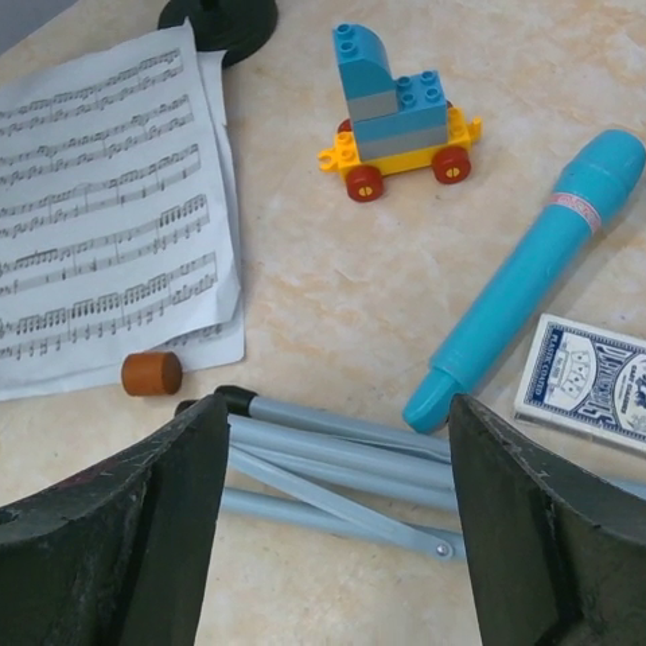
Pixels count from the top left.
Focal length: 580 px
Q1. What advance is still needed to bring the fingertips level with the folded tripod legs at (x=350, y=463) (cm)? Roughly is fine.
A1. approx. 6 cm

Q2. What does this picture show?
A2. A gripper's two dark fingers reach over folded grey metal tubes, with sheet music, a toy brick car, a blue tube-shaped object, a card box and a small brown cylinder nearby.

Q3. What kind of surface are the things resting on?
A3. They are on a smooth beige surface with a mottled, marble-like pattern.

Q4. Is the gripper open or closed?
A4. It is open.

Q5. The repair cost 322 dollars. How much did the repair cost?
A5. The repair cost 322 dollars.

